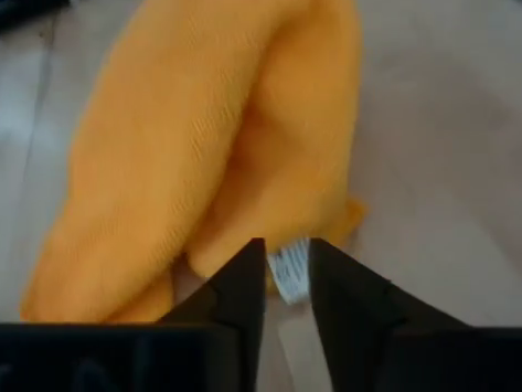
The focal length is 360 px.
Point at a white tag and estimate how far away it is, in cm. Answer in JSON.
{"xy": [288, 260], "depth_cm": 13.8}
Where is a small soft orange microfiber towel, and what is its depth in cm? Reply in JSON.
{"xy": [212, 145], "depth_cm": 12.6}
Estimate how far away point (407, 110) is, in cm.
18.3
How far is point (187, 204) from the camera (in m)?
0.13
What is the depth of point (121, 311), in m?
0.15
